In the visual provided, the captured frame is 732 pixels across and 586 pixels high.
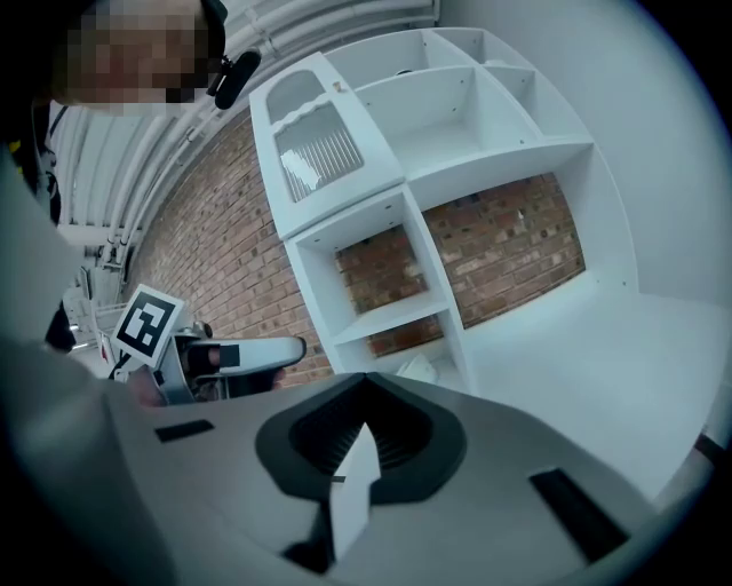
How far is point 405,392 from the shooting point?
0.075 m

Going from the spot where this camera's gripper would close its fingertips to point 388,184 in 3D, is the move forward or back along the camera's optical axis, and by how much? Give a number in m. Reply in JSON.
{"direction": "forward", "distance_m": 0.201}

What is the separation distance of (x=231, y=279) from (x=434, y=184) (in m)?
1.011

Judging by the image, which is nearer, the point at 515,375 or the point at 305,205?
the point at 305,205

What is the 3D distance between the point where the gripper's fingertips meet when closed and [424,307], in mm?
267

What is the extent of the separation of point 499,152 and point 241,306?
1158mm

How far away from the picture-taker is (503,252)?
0.565 metres

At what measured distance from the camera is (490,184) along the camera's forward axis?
0.451m

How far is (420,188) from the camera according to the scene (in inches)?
14.03

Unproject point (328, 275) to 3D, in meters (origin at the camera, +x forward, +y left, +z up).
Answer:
(0.486, 0.109, 0.037)

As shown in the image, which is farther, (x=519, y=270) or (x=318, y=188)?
(x=519, y=270)

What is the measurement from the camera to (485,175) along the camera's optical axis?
1.212 feet

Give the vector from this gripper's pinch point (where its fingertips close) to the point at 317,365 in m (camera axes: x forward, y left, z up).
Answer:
(0.636, 0.222, -0.306)

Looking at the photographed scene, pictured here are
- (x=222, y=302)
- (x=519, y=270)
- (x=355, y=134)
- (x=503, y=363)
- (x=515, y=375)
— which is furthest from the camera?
(x=222, y=302)

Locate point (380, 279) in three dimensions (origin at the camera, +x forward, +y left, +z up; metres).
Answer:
(0.656, -0.051, 0.031)

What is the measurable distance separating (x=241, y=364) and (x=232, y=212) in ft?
3.335

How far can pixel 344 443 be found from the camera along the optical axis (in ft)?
0.262

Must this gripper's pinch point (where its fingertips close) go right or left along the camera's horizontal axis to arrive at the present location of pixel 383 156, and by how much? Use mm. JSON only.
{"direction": "right", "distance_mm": 41}

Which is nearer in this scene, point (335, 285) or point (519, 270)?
point (335, 285)

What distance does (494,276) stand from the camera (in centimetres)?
57.9

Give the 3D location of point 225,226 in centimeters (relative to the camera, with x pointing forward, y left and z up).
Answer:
(77.8, 78.9, 34.7)

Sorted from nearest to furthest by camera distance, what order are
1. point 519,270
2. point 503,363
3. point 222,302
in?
point 503,363
point 519,270
point 222,302

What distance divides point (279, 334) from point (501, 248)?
1036 millimetres

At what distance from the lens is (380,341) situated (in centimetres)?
67.9

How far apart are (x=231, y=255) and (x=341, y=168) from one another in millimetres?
819

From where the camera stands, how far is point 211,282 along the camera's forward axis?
832 mm

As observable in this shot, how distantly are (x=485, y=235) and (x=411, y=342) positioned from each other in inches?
20.15
